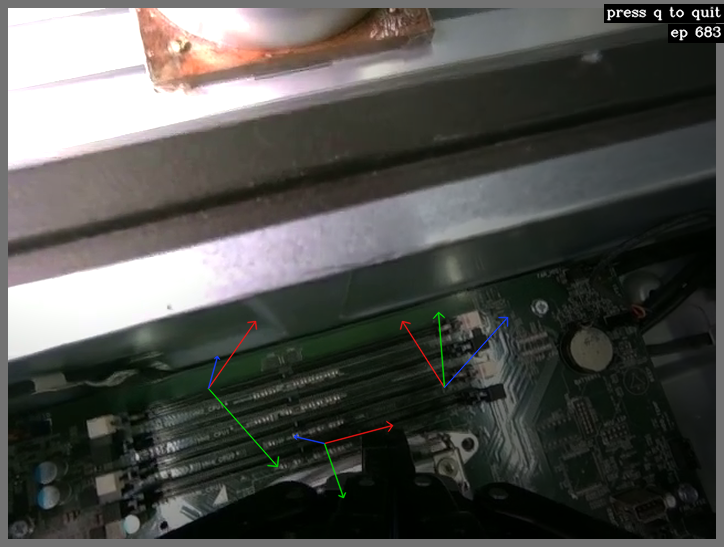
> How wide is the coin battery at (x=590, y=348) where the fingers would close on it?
0.023 meters.
